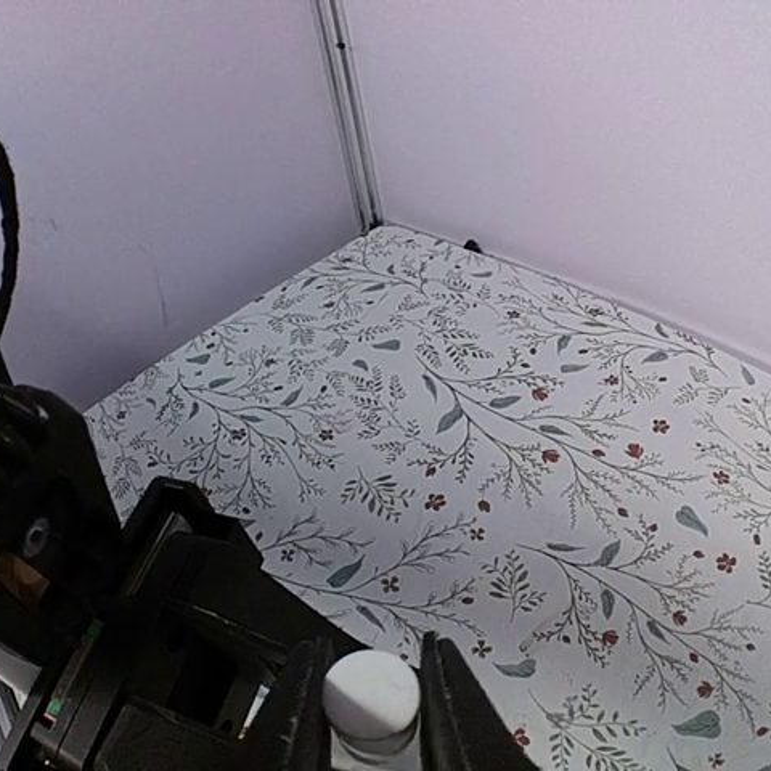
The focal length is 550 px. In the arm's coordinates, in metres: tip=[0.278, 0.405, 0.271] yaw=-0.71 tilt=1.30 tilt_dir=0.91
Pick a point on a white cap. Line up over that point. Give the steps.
White cap: pixel (371, 689)
Where the gripper would land: below the picture
Gap right in the picture ≈ 0.002 m
Gap up in the picture ≈ -0.011 m, after correcting for the viewing angle (in raw pixels, the point is above the landing spot)
Picture right, in the arm's axes = (cos(yaw), sin(yaw)) = (cos(-0.71), sin(-0.71)) = (0.758, -0.652)
Picture up, in the arm's axes = (-sin(yaw), cos(yaw)) = (0.652, 0.758)
Move = gap right * picture right + gap up * picture up = 0.002 * (0.758, -0.652) + (-0.011) * (0.652, 0.758) = (-0.006, -0.010) m
Goal = tip + move = (0.278, 0.405) + (-0.006, -0.010) = (0.272, 0.395) m
Distance to move = sqrt((-0.006)^2 + (-0.010)^2) = 0.012 m
Lined up before moving (within 0.02 m)? 0.012 < 0.02, so yes
